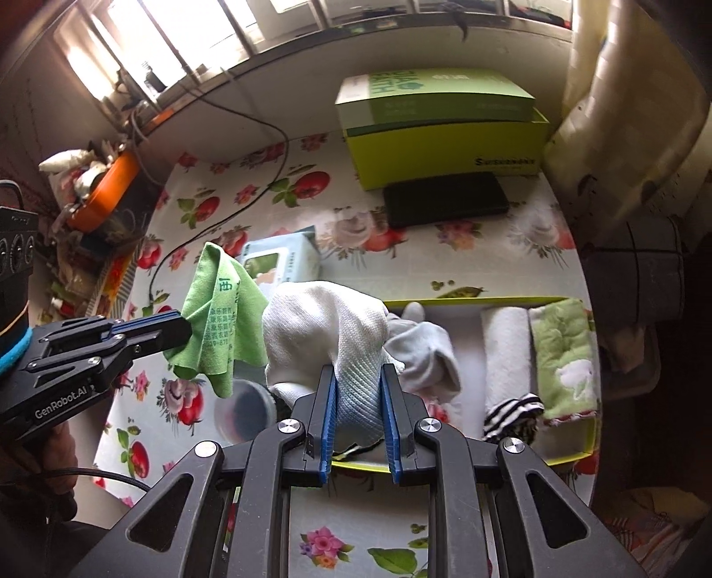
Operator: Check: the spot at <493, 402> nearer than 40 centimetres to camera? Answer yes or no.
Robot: yes
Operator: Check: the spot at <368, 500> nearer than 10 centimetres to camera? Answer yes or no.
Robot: no
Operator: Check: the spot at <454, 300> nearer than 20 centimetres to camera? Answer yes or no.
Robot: no
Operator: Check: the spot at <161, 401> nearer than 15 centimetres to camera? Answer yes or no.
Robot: no
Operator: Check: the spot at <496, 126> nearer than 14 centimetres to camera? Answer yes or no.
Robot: no
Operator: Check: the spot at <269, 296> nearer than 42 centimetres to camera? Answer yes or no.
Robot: yes
